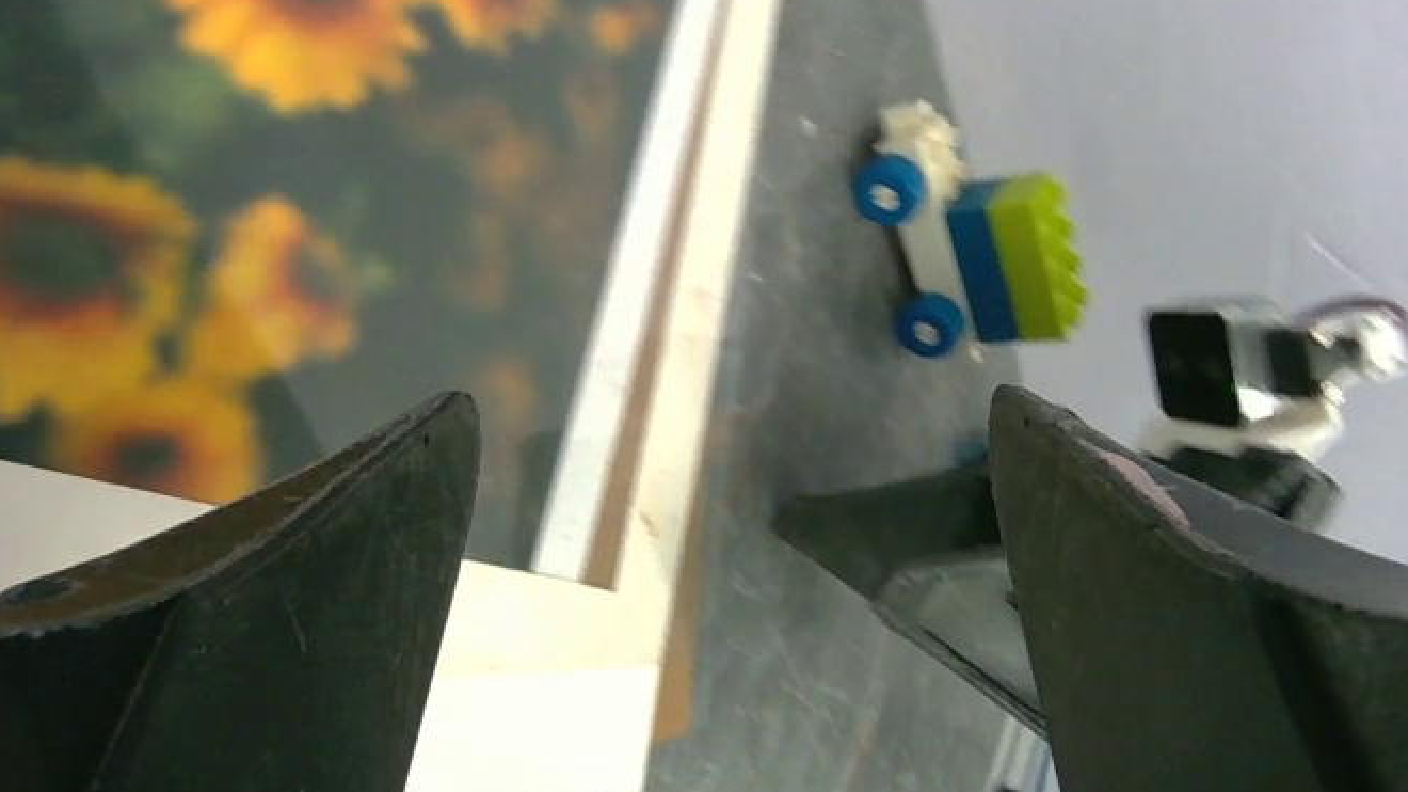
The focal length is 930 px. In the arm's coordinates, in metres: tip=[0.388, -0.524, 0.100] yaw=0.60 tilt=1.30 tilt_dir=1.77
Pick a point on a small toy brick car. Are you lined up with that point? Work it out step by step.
Small toy brick car: pixel (982, 229)
Spot straight below the gripper: (419, 434)
Offset right in the picture ~ 0.227 m
Offset up in the picture ~ 0.091 m
Picture right, in the arm's axes = (cos(yaw), sin(yaw)) = (cos(0.60), sin(0.60)) = (0.825, 0.565)
Picture up, in the arm's axes = (-sin(yaw), cos(yaw)) = (-0.565, 0.825)
Move = offset right * picture right + offset up * picture up = 0.227 * (0.825, 0.565) + 0.091 * (-0.565, 0.825) = (0.136, 0.203) m
New position = tip + move = (0.388, -0.524) + (0.136, 0.203) = (0.524, -0.321) m
Length of the move = sqrt(0.136**2 + 0.203**2) = 0.244 m
Lined up (within 0.02 m)? 0.244 >= 0.02, so no
